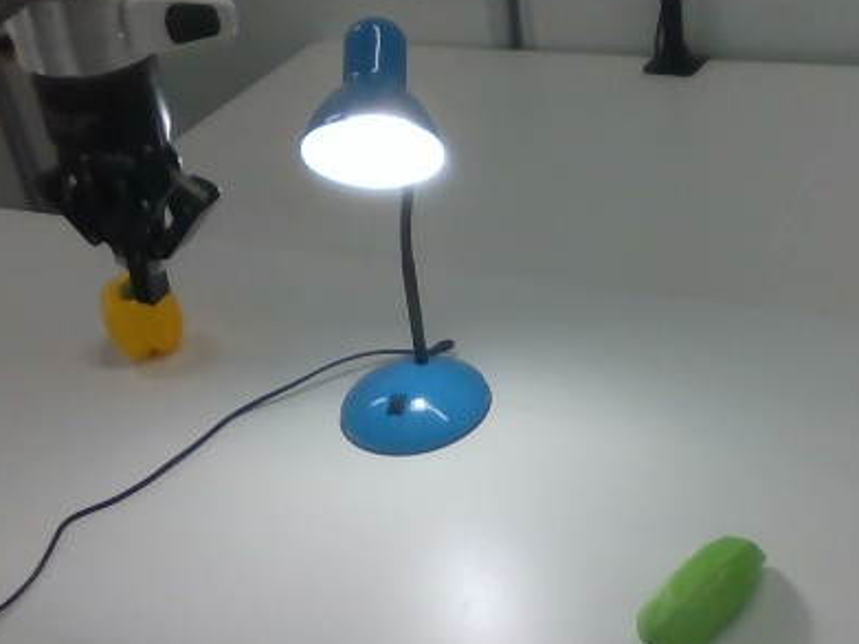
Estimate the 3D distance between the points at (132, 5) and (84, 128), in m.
0.083
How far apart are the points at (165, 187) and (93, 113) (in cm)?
7.0
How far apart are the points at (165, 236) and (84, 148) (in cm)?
8.0
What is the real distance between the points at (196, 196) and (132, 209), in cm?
4.6
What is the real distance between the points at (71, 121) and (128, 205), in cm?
7.1
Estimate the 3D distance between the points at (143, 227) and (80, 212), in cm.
5.0
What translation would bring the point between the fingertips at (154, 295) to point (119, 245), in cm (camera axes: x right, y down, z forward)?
-1.4, -3.2, -3.5
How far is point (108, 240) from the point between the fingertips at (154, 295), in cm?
5.0
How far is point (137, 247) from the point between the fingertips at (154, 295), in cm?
5.0
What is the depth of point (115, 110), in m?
0.799
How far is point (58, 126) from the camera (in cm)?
80.7
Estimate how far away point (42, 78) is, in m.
0.805
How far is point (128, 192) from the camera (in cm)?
84.0
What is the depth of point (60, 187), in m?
0.872
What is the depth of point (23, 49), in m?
0.773
